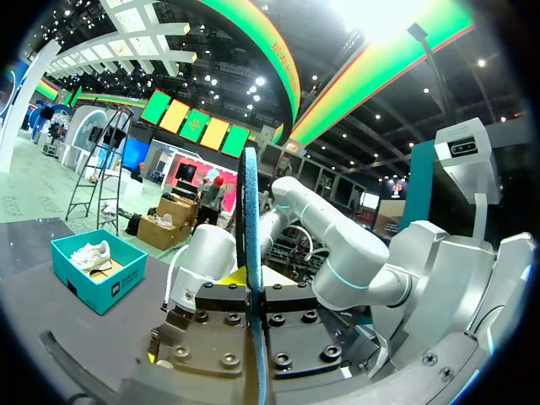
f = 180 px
In this image, the depth of the point at (126,261) is roughly 0.64m.
Looking at the point at (394,267) and the point at (382,229), the one further back is the point at (382,229).
The point at (279,78) lies at roughly 3.69m from the camera.
